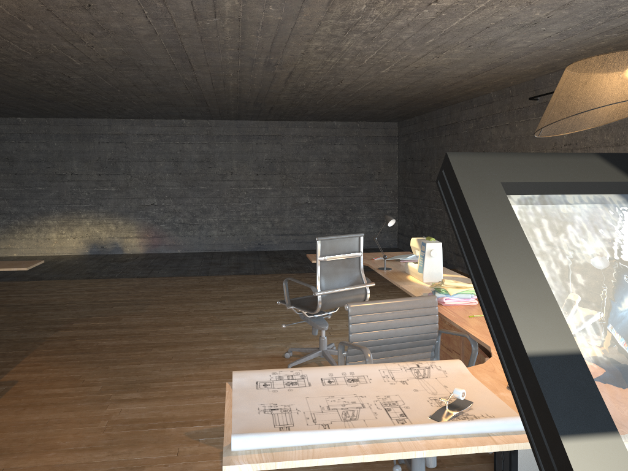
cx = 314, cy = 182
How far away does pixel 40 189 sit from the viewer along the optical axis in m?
10.2

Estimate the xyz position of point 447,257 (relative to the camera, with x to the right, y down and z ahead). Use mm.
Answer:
(2114, 1179, 8579)

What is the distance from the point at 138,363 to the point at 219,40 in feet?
8.51

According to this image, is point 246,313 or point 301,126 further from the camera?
point 301,126

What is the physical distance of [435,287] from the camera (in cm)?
304

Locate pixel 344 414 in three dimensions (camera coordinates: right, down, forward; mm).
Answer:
(93, 694, 1624)

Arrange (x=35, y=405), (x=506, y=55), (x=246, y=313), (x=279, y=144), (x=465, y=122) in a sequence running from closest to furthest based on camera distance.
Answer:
1. (x=35, y=405)
2. (x=506, y=55)
3. (x=246, y=313)
4. (x=465, y=122)
5. (x=279, y=144)

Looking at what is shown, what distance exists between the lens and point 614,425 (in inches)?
6.8

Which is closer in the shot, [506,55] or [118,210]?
[506,55]

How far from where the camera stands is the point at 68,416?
3.26m

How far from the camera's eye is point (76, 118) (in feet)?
33.7

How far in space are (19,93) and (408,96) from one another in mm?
5154

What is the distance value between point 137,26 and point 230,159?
6.88 metres

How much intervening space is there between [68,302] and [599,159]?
265 inches

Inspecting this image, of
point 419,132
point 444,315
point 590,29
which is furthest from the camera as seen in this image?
point 419,132

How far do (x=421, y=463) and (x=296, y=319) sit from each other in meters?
3.14

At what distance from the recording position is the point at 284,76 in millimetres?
5910

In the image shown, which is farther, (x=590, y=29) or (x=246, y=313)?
(x=246, y=313)

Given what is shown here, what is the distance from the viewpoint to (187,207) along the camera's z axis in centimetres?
1060

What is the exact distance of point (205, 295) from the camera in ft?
21.2

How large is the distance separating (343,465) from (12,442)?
1.80 metres

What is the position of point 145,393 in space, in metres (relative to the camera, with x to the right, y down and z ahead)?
(-1.12, 1.40, 3.60)

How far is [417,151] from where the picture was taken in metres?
9.94
